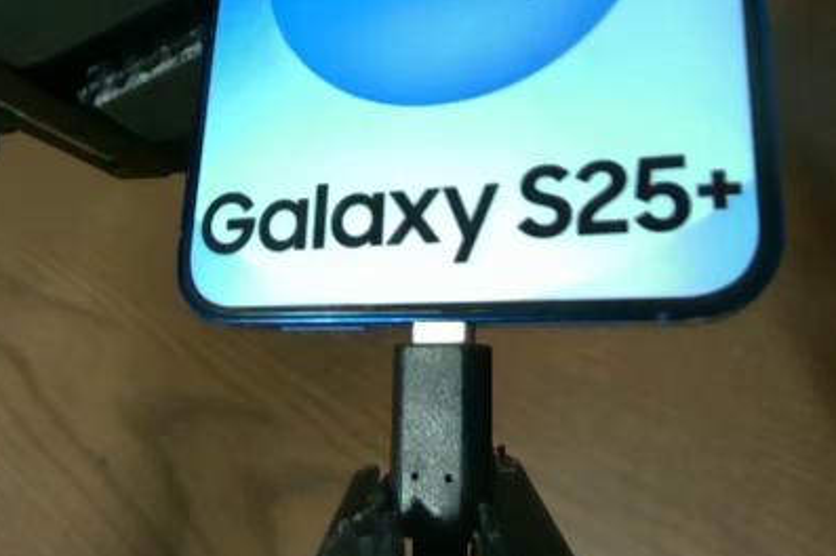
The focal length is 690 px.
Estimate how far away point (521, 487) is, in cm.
8.2
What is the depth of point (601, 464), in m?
0.256
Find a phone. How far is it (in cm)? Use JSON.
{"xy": [483, 156], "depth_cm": 8.4}
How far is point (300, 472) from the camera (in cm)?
31.5
